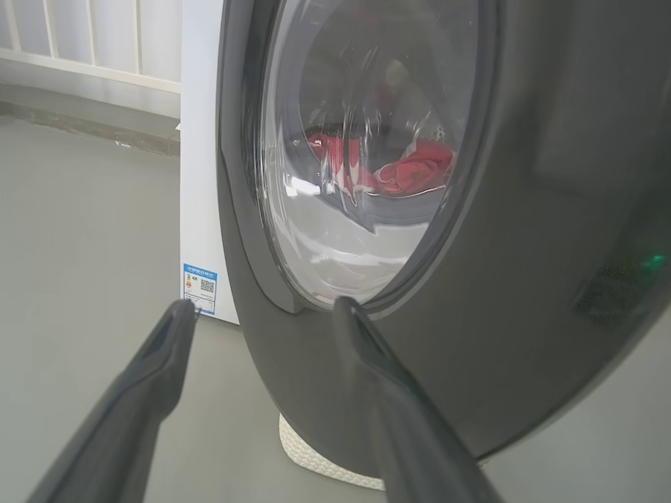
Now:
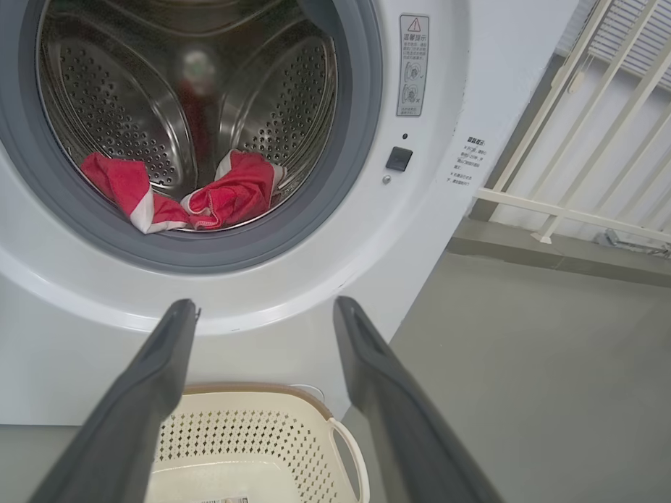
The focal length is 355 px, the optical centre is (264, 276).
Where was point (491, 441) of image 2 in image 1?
[643, 462]
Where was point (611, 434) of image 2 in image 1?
out of view
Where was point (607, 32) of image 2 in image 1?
out of view
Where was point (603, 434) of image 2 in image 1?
out of view
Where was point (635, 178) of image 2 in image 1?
out of view
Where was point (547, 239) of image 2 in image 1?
out of view
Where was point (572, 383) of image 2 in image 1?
out of view
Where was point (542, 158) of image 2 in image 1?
out of view
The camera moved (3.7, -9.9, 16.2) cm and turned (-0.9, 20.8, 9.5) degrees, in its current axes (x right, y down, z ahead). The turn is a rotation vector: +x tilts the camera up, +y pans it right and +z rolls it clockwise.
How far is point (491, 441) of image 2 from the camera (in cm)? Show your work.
In image 1: (643, 462)
Lens distortion: too large to triangulate
Depth: about 73.5 cm
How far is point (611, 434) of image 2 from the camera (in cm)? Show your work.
In image 1: out of view, so can't triangulate
Depth: about 83.8 cm
